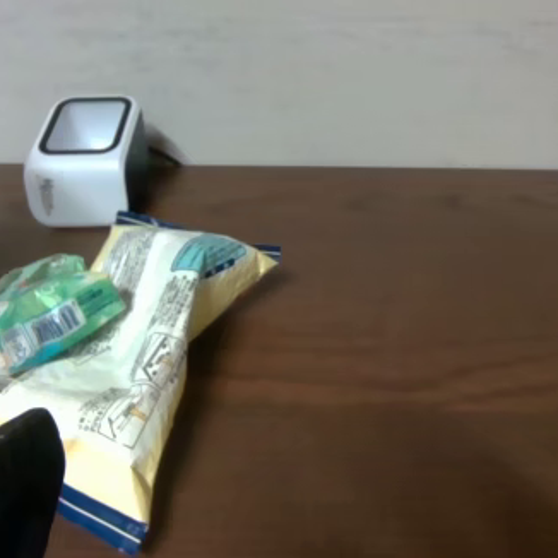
Query: In which direction and by how much should the end effector translate sideways to align with the packet located at <178, 271>, in m?
Result: 0.092 m to the left
Query: How far must you still advance to be level with the packet located at <178, 271>, in m?
Result: 0.220 m
